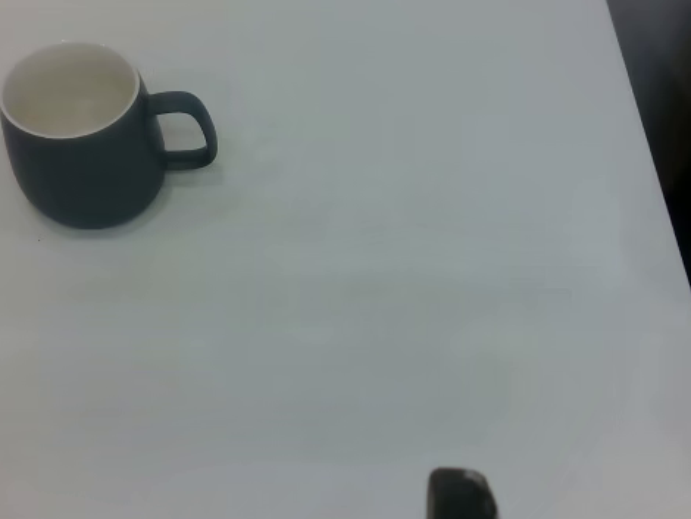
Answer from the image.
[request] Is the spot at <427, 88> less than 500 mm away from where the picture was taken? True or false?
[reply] False
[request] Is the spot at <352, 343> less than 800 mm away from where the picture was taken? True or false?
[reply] True
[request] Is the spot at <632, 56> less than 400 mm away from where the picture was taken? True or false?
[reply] False
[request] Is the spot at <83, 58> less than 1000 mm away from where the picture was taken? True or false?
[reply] True
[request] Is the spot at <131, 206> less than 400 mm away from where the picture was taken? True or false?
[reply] False
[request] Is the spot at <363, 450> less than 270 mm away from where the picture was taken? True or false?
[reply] False
